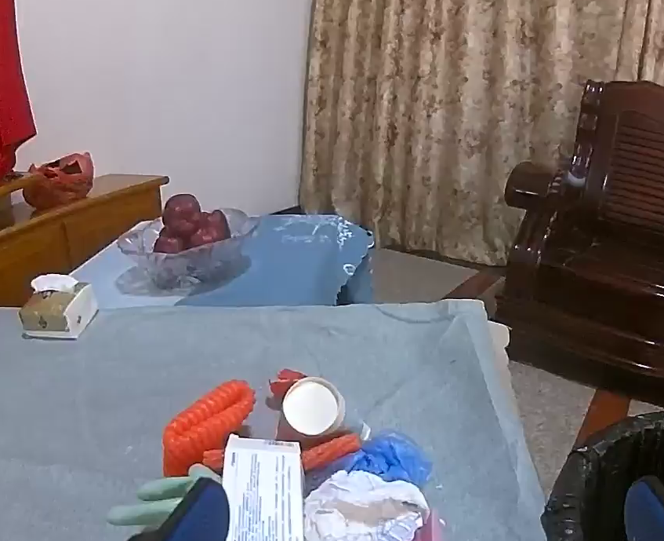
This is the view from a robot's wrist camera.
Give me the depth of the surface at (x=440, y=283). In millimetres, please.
about 2131 millimetres
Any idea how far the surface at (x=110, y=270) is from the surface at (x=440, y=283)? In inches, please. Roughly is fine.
about 60 inches
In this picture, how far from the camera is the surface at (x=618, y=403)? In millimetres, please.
about 1213 millimetres
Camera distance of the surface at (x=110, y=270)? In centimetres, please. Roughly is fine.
about 96 centimetres
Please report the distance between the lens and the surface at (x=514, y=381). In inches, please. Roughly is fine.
about 54 inches
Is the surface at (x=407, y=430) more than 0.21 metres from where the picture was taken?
yes
